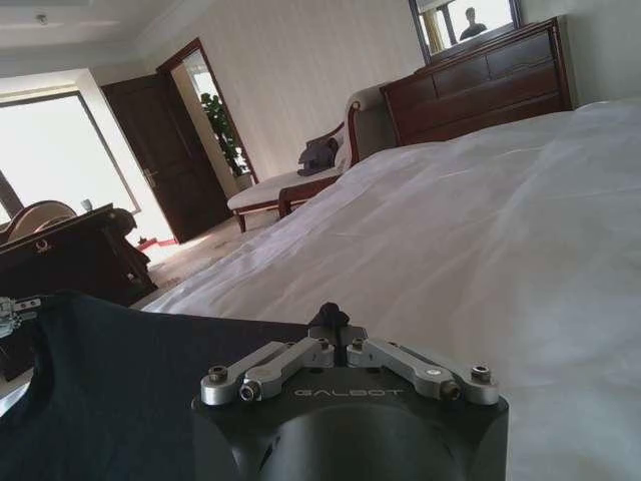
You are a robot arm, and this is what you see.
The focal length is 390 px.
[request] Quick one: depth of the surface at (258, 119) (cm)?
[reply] About 426.9cm
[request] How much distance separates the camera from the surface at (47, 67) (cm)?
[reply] About 404.6cm
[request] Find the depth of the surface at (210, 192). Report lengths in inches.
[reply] About 206.0in
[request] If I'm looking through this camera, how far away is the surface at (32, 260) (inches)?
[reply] About 107.1in
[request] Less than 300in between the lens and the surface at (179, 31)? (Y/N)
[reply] Y
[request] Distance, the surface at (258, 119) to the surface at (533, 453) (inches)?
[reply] About 171.6in
